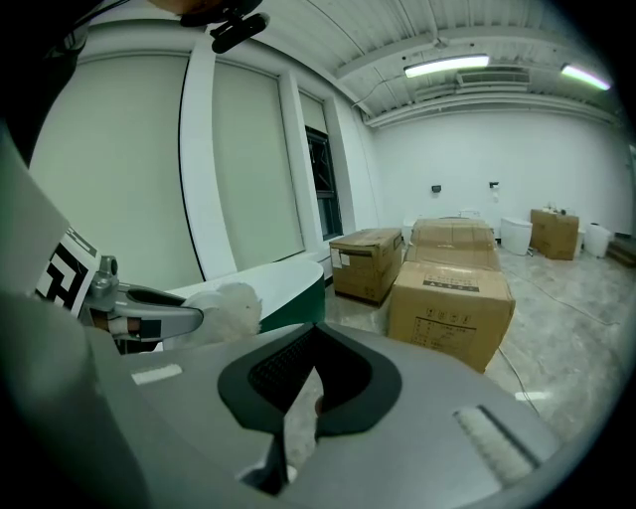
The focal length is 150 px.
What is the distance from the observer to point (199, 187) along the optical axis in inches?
28.96

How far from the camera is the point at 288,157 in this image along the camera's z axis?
137.4cm

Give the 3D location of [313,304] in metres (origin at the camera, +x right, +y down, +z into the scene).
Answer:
(-0.013, 0.228, 0.648)

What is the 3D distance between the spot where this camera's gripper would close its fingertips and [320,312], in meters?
0.666

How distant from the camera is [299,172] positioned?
1.359 meters

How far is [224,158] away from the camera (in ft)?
3.090

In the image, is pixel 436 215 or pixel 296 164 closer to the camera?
pixel 296 164

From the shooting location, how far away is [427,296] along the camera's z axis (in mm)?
524

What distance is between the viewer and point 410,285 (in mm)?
583

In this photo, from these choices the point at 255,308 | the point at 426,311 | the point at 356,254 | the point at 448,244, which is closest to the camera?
the point at 255,308

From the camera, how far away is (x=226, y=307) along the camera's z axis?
0.168m

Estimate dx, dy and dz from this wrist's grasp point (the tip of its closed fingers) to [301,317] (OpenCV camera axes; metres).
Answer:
(-0.052, 0.206, 0.469)

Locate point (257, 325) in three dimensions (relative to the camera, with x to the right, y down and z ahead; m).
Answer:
(-0.080, 0.099, 0.187)

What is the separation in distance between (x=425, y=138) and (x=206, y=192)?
3.440m

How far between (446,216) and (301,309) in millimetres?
3082

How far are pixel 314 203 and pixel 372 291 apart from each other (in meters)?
0.957

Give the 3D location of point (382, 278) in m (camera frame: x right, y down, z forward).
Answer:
(0.493, 0.192, 1.068)

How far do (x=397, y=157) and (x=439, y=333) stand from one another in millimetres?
3114

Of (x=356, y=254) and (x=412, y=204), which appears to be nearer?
(x=356, y=254)

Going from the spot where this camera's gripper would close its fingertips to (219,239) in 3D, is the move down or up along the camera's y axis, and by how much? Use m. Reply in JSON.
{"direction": "up", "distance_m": 0.143}

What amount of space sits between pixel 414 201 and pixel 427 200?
0.802ft

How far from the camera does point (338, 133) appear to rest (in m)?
1.759

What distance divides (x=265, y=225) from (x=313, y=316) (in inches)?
35.71

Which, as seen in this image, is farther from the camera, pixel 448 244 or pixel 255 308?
pixel 448 244

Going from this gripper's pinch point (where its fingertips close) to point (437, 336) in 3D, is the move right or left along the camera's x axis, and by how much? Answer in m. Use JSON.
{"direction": "right", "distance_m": 0.552}

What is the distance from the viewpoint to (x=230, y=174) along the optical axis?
0.996 meters

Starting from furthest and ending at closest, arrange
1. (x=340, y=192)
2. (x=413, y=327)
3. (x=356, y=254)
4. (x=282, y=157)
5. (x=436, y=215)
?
(x=436, y=215), (x=340, y=192), (x=282, y=157), (x=356, y=254), (x=413, y=327)
